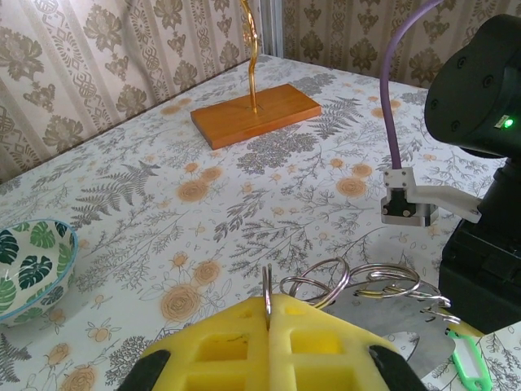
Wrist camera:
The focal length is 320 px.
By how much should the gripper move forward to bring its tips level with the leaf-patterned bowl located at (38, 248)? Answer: Approximately 223 millimetres.
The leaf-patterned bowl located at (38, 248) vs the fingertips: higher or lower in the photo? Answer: Higher.
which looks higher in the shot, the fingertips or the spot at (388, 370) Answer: The fingertips.
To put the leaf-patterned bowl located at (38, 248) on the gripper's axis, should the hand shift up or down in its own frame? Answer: Down.
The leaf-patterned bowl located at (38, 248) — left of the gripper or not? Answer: yep
